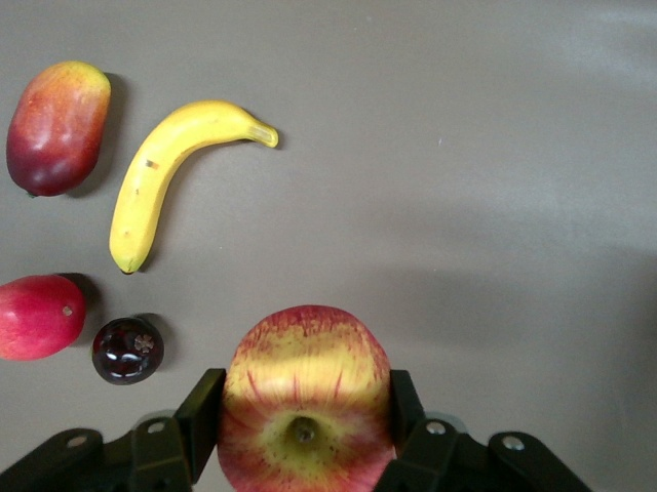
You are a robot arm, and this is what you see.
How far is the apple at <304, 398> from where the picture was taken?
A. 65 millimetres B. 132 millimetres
B
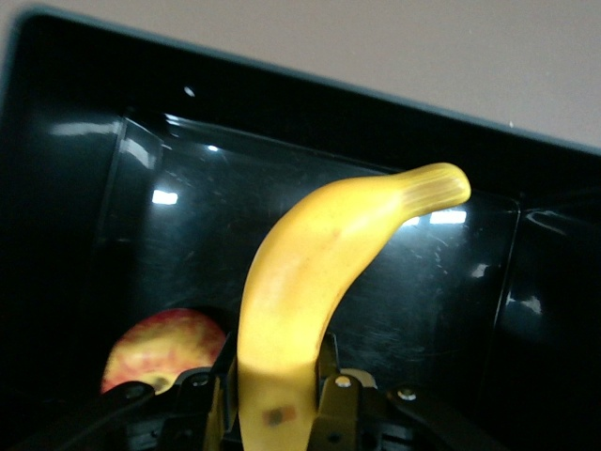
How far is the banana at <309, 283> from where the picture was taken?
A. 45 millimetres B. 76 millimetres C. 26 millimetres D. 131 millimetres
D
